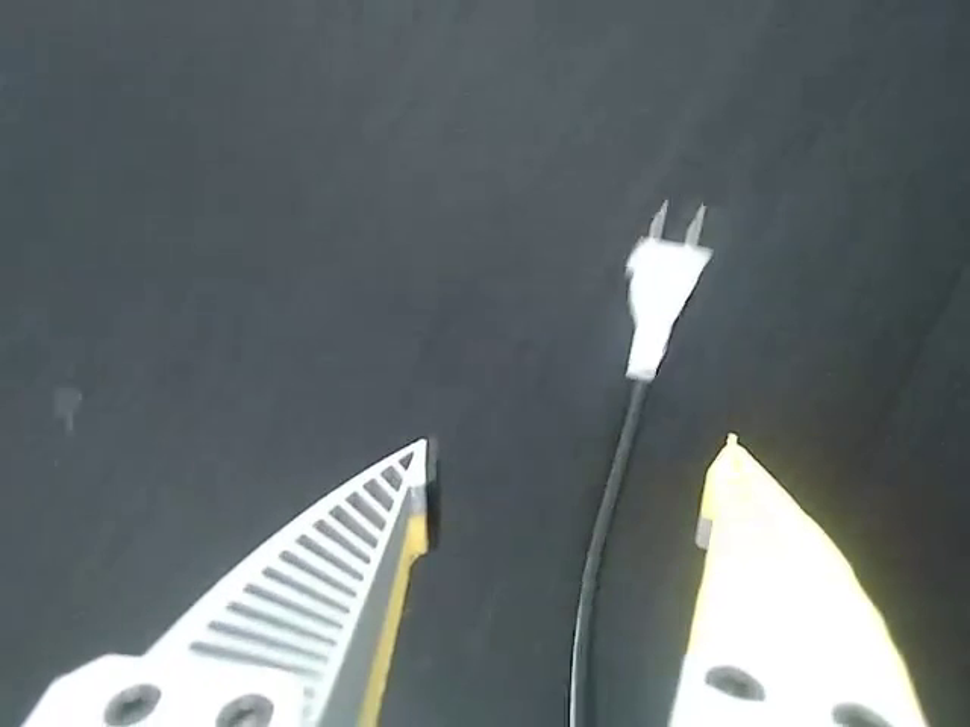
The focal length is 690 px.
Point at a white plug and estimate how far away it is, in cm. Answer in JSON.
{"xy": [664, 268], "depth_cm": 23.7}
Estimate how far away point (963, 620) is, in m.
0.219
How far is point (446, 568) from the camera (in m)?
0.231
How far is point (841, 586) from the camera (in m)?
0.088
